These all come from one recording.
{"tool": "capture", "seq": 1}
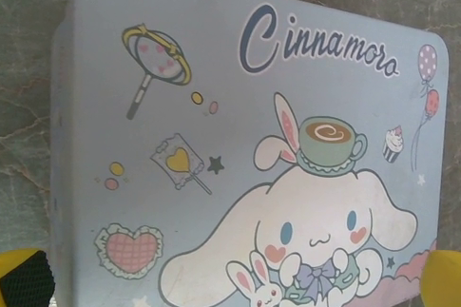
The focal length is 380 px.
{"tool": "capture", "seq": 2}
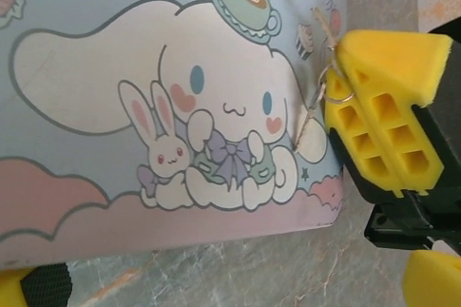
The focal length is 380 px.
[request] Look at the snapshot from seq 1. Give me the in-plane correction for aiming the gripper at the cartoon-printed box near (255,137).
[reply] Right: 0.6 centimeters, then up: 1.6 centimeters.
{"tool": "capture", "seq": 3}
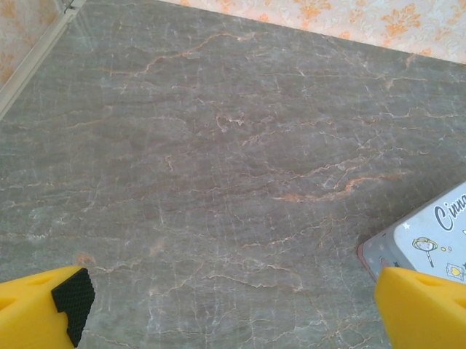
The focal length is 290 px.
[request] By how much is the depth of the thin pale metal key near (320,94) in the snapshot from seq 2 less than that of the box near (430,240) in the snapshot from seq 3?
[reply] 10.2 centimeters.
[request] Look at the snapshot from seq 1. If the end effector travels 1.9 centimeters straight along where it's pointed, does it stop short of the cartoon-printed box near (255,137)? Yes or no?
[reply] Yes.
